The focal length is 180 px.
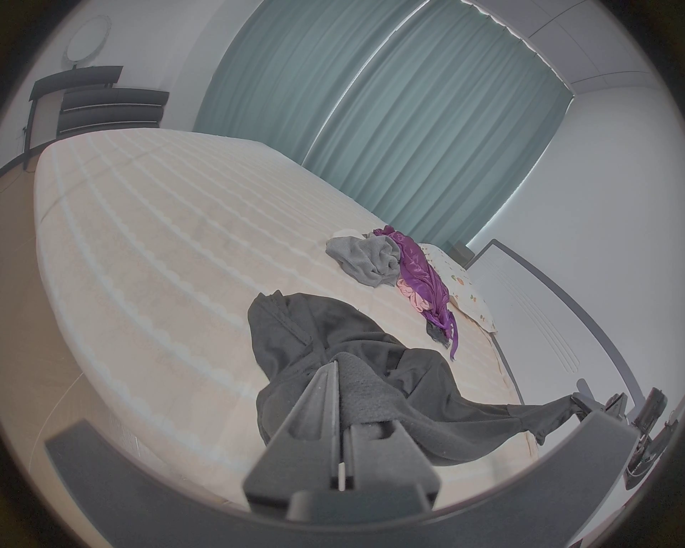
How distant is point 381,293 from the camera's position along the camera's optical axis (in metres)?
0.50

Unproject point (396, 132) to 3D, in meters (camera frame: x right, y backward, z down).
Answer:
(0.452, -1.259, -1.162)

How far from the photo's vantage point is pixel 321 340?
23.6cm

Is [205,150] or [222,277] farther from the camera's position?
[205,150]

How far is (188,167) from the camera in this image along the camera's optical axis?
406 mm

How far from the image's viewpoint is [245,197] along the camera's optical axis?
1.523 feet

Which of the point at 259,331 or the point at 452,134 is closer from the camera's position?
the point at 259,331

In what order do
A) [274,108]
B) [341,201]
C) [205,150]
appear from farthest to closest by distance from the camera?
[274,108] > [341,201] > [205,150]

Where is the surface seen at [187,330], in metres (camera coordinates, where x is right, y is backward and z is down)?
(-0.186, -0.177, 0.068)

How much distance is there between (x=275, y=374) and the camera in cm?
18.4

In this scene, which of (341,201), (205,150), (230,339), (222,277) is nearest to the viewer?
(230,339)

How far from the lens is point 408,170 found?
1389 millimetres

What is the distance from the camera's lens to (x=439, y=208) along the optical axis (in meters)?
1.50

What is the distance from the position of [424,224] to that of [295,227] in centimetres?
145.7

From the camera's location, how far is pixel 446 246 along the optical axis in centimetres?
164.5

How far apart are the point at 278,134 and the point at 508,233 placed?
2166 millimetres

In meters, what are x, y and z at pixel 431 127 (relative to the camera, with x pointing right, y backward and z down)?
(0.727, -1.171, -1.193)

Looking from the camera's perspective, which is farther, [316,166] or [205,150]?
[316,166]

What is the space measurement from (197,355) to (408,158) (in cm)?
174.0

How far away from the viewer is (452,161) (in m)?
1.26

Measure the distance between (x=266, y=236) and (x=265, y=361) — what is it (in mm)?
289

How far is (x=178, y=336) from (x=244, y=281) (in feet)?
0.44

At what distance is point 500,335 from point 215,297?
1.16 m
